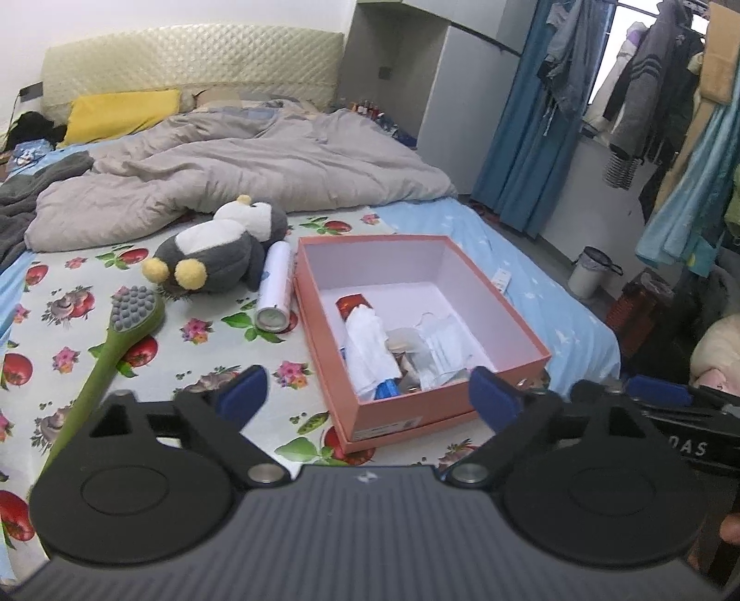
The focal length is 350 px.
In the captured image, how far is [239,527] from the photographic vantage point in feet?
0.141

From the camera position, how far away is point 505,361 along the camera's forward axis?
0.565 metres

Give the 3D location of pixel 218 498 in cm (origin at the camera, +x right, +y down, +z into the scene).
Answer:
(-2.6, 3.7, 4.9)

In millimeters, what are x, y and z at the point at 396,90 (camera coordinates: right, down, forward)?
(195, -1387, 2126)

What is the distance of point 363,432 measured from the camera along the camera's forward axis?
394 mm

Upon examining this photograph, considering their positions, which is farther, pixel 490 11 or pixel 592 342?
pixel 490 11

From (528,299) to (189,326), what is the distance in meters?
0.754

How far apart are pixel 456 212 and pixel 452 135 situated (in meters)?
1.370

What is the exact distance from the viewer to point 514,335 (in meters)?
0.543

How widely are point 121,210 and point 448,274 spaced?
78.7 centimetres

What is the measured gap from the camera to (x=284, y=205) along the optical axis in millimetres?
859

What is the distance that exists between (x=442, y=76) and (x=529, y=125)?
82.8 centimetres

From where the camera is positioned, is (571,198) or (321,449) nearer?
(321,449)

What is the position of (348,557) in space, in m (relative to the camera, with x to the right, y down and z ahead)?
(-0.003, 0.039, 0.040)

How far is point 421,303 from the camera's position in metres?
0.709

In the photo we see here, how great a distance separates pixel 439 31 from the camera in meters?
1.645

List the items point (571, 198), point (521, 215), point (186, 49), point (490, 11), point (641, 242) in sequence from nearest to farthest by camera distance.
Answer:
point (641, 242) < point (186, 49) < point (490, 11) < point (571, 198) < point (521, 215)

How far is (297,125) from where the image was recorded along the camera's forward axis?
3.903ft

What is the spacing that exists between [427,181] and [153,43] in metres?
1.685

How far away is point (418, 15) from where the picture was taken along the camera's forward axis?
5.322 feet

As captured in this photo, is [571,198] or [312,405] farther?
[571,198]

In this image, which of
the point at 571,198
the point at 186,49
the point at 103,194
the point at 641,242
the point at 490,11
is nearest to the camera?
the point at 103,194

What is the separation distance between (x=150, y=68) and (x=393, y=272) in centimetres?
182.2
